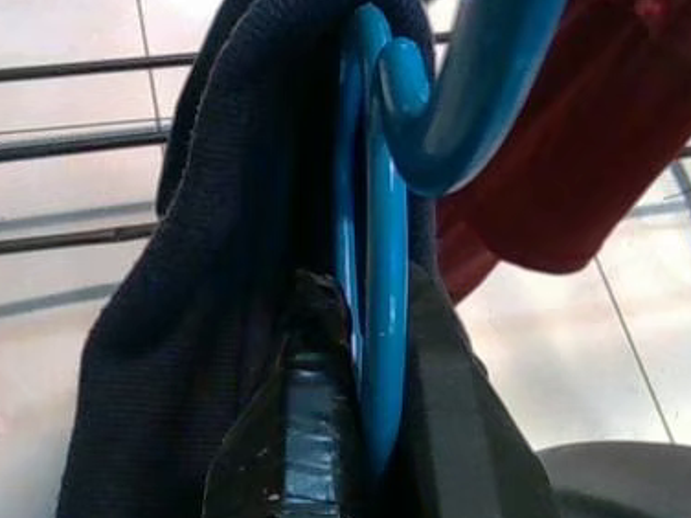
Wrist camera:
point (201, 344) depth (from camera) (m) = 0.108
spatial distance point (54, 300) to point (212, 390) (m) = 0.747
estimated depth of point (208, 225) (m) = 0.102
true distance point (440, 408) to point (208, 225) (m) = 0.046
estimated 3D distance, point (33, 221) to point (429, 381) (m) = 0.826
